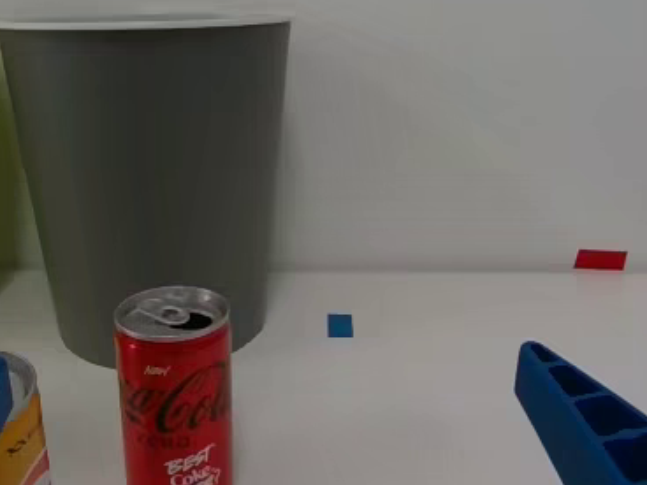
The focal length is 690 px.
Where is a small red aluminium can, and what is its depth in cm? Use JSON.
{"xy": [174, 410], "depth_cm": 30.3}
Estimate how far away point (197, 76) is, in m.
0.404
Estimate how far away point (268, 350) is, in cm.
49.1
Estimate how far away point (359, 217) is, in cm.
62.0
